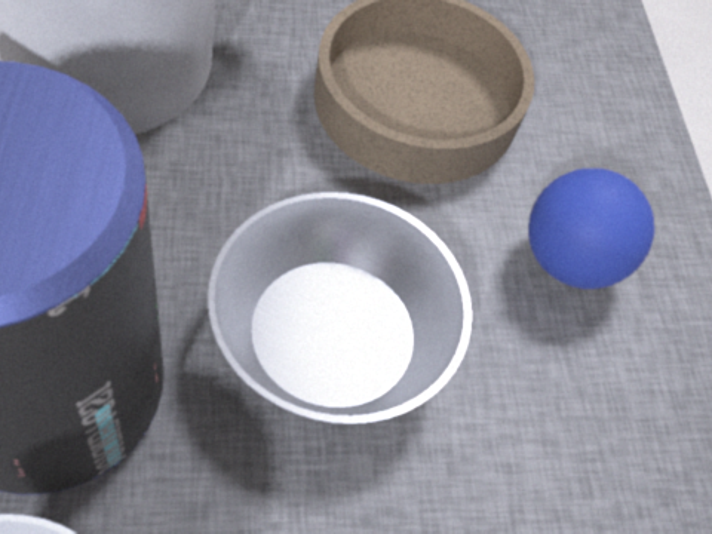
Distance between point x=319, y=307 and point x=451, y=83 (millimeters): 127 mm
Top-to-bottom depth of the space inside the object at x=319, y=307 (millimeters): 22 mm
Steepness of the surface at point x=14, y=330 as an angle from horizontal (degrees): 89°
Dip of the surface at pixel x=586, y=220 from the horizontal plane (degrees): 37°
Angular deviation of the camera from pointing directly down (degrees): 33°
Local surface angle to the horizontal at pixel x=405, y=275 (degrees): 55°
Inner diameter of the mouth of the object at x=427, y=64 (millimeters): 78 mm
